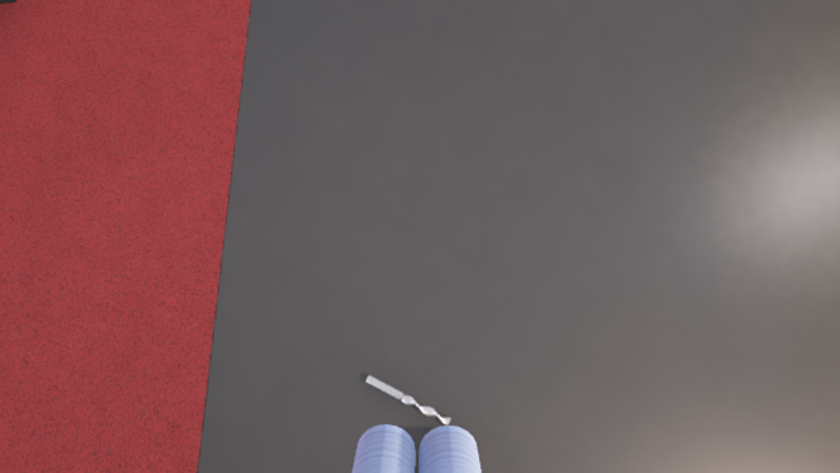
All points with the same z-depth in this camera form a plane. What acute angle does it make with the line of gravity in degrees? 66
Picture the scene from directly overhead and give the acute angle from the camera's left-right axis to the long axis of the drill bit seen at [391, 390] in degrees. 27
